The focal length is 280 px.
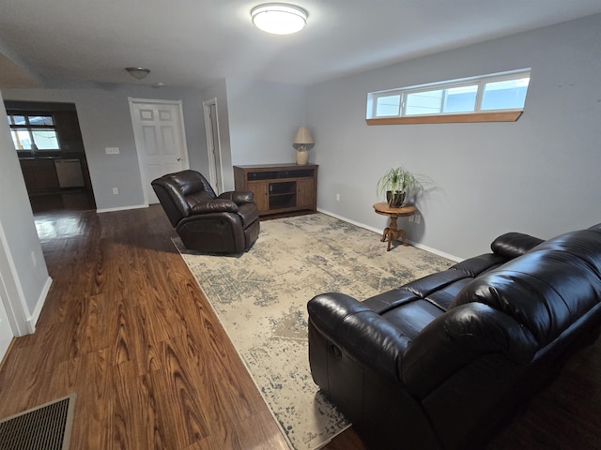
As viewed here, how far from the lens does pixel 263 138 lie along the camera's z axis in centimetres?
498

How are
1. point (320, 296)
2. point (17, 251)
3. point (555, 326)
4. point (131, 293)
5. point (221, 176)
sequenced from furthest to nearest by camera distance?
point (221, 176) → point (131, 293) → point (17, 251) → point (320, 296) → point (555, 326)

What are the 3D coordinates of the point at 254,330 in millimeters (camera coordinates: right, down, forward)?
(-328, 760, 2018)

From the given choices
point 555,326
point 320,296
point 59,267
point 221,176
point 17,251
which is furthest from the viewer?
point 221,176

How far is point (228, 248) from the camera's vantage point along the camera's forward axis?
322cm

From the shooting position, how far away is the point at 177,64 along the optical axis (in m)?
3.53

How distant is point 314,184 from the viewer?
5.21 meters

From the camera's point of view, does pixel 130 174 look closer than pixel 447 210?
No

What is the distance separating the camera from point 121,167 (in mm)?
5180

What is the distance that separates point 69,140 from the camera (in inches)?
290

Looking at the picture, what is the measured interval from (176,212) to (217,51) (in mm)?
1816

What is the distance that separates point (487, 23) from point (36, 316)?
4155 mm

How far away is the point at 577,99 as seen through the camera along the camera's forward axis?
2197mm

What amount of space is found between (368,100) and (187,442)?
161 inches

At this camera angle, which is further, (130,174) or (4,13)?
(130,174)

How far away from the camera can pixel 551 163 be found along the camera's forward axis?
2.38m

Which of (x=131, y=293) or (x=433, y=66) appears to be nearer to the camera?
(x=131, y=293)

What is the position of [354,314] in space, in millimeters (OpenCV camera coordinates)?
(228, 379, 1184)

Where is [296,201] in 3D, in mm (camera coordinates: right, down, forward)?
(-77, -437, 5113)

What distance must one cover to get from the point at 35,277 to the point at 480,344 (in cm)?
307

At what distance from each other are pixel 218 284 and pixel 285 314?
31.4 inches

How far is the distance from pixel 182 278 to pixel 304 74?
331 cm

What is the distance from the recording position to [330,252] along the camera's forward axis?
3377 mm
